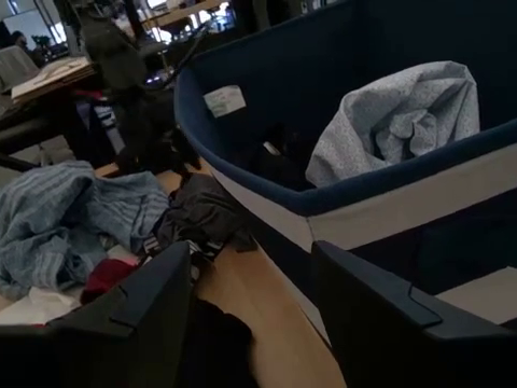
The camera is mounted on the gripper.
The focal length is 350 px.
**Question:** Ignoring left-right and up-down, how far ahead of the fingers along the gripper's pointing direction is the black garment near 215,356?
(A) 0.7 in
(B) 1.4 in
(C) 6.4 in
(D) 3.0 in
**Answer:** C

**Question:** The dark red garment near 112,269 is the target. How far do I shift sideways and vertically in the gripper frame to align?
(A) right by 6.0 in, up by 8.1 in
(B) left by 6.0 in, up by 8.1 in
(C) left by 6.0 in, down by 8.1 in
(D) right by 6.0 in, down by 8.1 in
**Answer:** C

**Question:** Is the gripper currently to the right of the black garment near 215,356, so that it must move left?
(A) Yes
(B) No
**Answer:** A

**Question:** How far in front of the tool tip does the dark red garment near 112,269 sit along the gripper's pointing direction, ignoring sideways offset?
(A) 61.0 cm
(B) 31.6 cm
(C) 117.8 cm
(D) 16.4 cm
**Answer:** B

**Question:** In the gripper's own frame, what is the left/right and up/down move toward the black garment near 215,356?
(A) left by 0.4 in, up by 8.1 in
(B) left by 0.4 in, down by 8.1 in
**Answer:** B

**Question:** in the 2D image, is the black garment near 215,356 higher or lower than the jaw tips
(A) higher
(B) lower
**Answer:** B

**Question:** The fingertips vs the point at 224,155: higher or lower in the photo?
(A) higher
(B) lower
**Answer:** B

